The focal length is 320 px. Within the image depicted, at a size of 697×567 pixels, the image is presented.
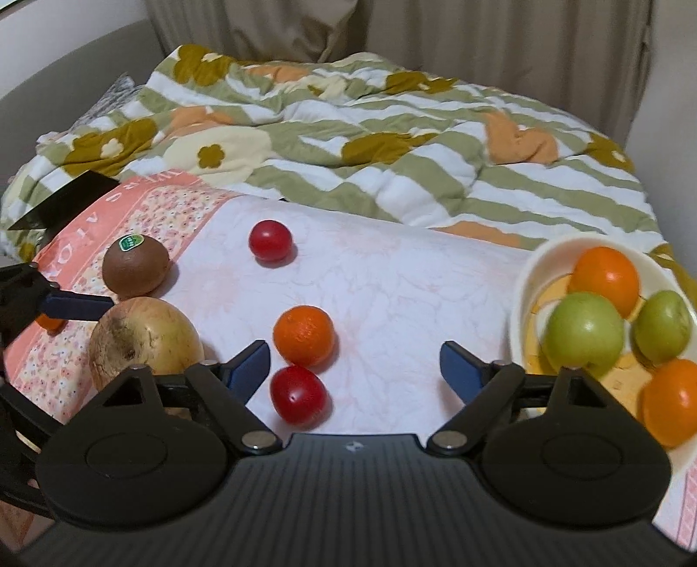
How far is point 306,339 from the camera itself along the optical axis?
17.3 centimetres

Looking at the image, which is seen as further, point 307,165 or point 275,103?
point 275,103

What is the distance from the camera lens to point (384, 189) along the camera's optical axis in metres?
0.515

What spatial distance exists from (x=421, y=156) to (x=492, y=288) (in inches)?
15.94

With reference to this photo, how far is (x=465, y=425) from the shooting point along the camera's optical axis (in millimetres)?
61

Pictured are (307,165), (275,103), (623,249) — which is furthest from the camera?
(275,103)

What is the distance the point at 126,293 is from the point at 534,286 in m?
0.300

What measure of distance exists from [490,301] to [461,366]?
0.356 ft

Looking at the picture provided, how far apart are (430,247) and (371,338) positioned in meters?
0.092

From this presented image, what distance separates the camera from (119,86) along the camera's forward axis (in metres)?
0.968

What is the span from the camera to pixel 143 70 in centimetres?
108.3

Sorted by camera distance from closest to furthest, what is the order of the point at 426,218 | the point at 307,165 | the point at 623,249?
the point at 623,249, the point at 426,218, the point at 307,165

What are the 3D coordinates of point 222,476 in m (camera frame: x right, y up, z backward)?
(-0.021, -0.034, -0.042)

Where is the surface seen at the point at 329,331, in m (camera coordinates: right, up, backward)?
(-0.013, -0.035, -0.179)

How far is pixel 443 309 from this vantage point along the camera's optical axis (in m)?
0.210

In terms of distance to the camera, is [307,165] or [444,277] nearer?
[444,277]

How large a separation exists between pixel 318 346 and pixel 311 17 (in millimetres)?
1233

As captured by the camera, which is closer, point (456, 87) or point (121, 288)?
point (121, 288)

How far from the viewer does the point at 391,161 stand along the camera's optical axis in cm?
59.6

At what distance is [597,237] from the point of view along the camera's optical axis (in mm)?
202

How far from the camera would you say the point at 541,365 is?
0.173 meters

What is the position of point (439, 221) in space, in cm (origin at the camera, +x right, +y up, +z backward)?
(14.3, 7.8, -52.3)

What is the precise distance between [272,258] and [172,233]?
0.117 m
